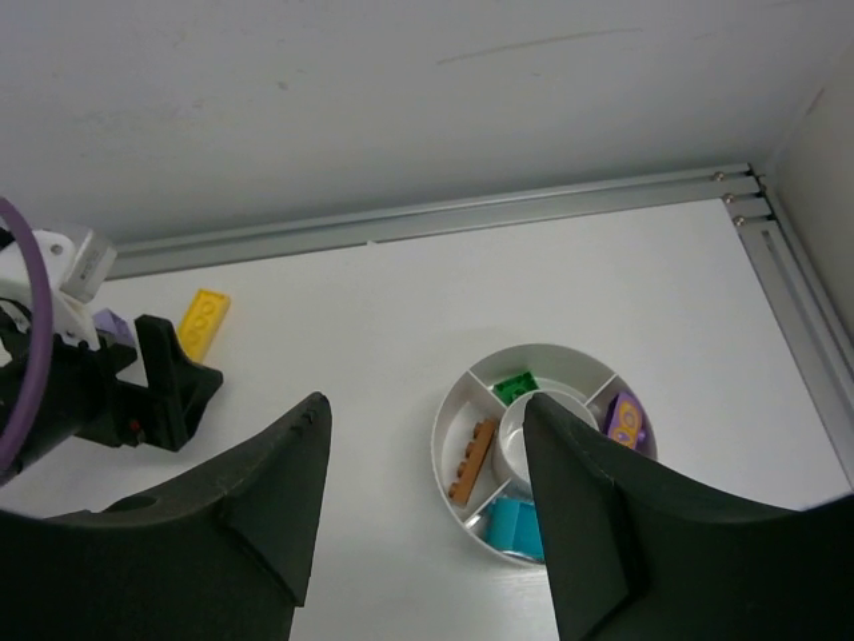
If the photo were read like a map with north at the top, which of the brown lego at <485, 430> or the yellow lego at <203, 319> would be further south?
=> the brown lego
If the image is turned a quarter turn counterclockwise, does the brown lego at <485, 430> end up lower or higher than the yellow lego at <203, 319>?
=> higher
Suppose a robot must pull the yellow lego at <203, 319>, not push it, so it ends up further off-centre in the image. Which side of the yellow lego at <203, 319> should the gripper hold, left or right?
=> left
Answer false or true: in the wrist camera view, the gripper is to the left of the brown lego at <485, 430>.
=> true
